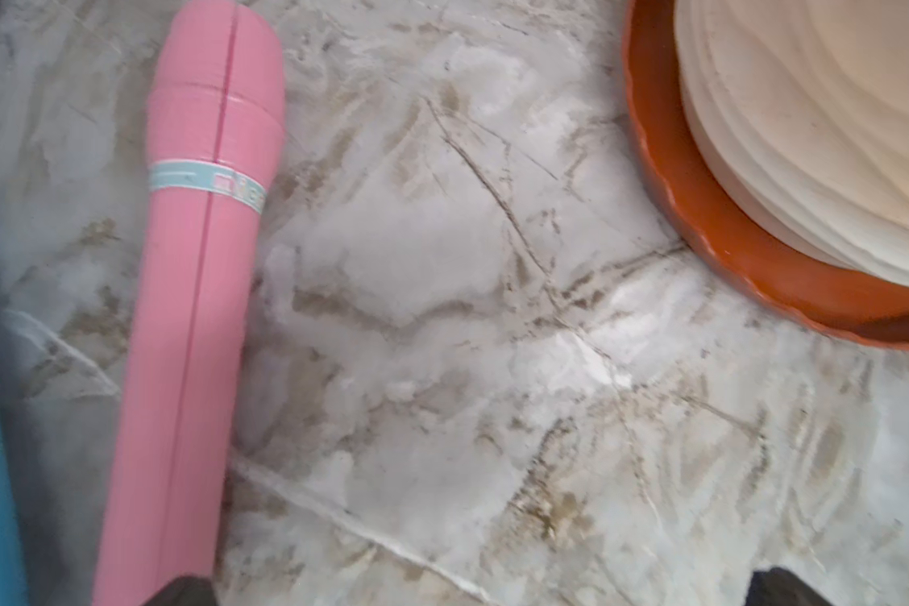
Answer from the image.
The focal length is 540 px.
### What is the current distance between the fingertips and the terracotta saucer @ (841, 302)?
21.2 centimetres

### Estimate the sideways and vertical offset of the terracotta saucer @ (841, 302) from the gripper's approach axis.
right by 15.4 centimetres and down by 2.0 centimetres

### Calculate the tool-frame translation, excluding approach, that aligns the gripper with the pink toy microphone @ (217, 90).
left by 9.0 centimetres and up by 6.3 centimetres

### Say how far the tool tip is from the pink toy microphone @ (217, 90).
16.9 centimetres

